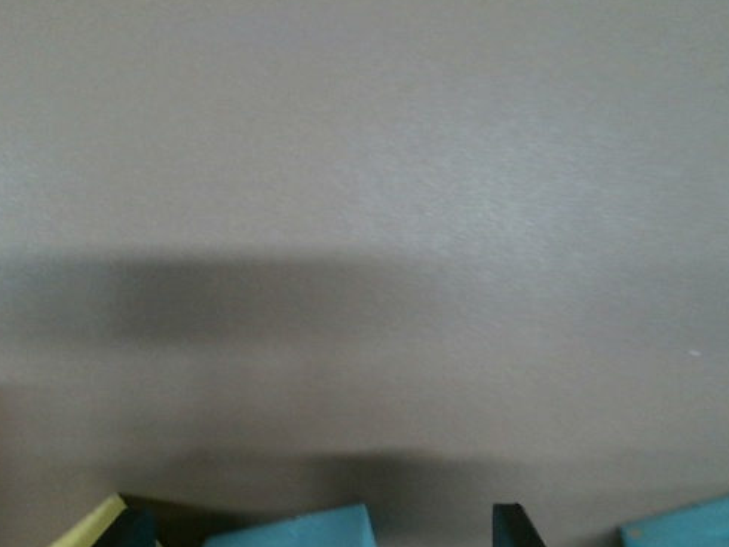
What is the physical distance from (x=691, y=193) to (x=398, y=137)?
0.326 ft

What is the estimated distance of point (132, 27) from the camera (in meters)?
0.188

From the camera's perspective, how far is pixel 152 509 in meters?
0.196

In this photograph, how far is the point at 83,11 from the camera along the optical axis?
0.617 feet

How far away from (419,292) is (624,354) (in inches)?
2.90

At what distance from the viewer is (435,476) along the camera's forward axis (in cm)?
19.6

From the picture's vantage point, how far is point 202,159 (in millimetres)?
191

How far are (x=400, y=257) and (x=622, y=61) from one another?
97mm

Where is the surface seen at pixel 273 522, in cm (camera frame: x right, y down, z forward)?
(-3.2, 8.7, 19.7)

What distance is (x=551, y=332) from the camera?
7.64 inches

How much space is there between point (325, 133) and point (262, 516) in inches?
5.24

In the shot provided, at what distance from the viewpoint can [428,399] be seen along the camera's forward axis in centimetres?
19.5

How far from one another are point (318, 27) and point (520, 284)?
107 mm

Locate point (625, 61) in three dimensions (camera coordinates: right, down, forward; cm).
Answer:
(8.5, -6.9, 19.0)

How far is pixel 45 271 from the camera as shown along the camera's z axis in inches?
7.56

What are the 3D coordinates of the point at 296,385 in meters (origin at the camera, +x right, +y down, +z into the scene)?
(-0.023, 0.038, 0.195)

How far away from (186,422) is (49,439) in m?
0.048

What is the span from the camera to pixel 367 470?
19.6cm
